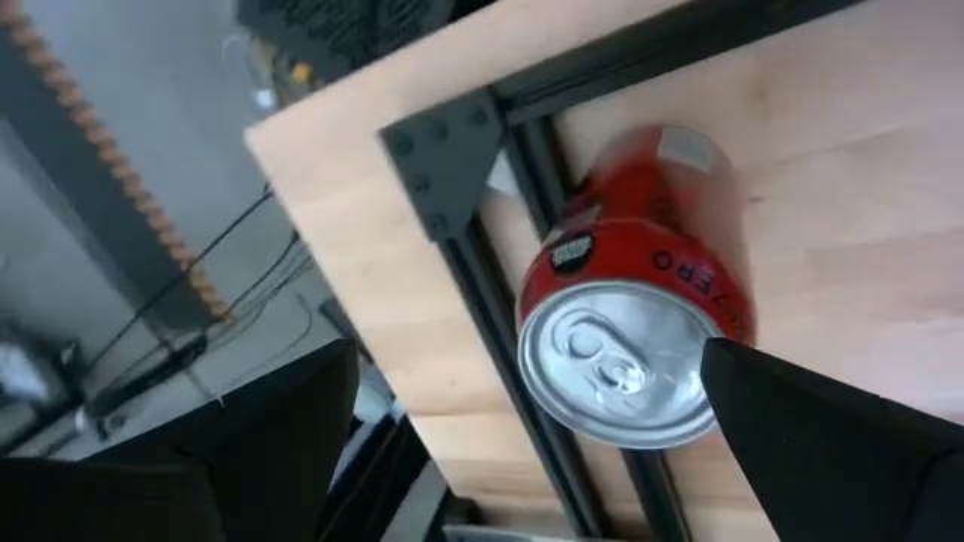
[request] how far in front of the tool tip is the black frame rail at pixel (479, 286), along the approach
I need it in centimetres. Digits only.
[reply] 20.3
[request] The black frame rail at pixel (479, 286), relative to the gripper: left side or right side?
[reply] left
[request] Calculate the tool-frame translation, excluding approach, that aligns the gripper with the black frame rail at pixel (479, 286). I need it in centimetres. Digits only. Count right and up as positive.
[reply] (-1.5, -6.0)
